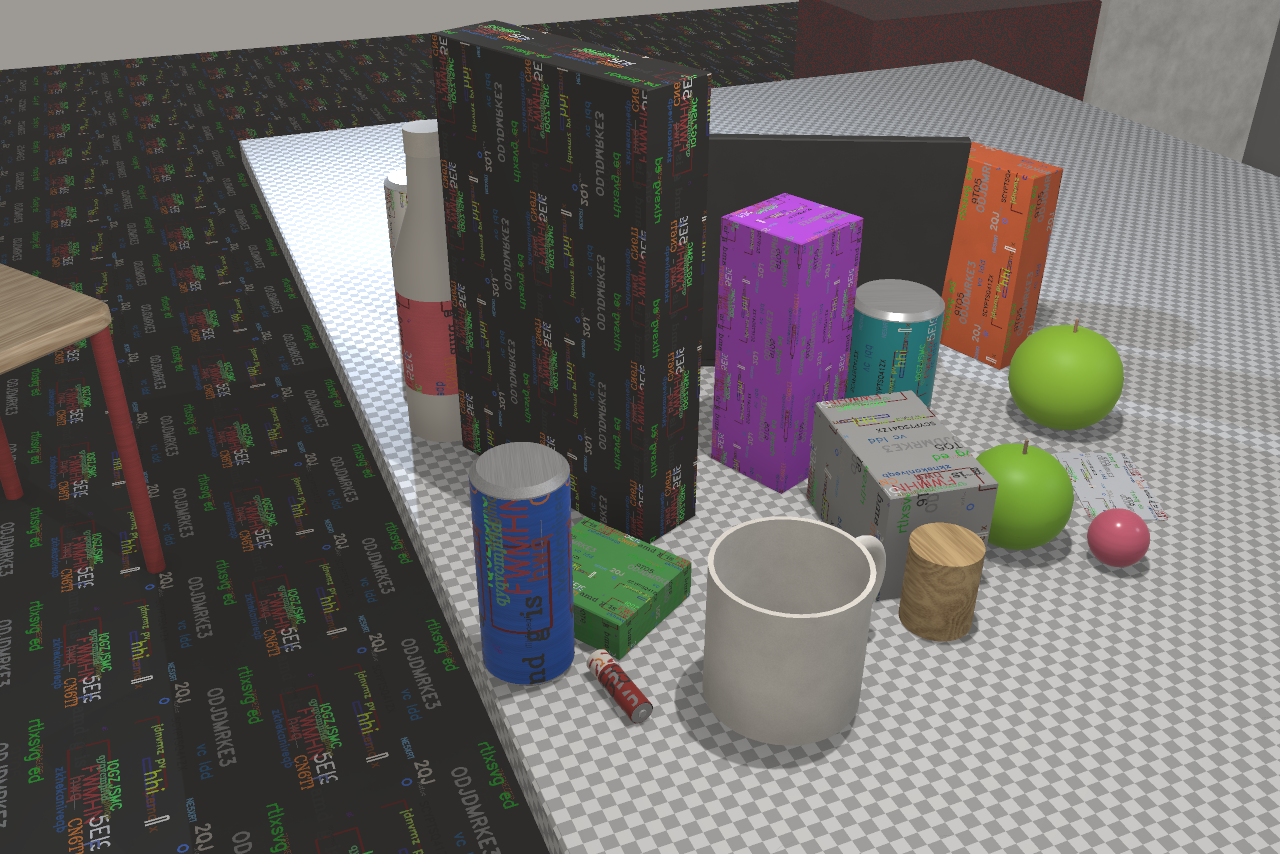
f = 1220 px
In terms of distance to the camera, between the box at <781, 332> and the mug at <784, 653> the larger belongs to the box.
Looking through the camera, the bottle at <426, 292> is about 85.2cm away.
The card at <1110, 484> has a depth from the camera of 87.0cm.
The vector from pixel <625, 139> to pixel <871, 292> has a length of 26.1cm.
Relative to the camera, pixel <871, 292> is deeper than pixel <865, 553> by 20.6cm.
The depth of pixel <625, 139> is 67.2cm.
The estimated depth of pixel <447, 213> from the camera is 81.3cm.
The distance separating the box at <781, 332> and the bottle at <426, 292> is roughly 24.9cm.
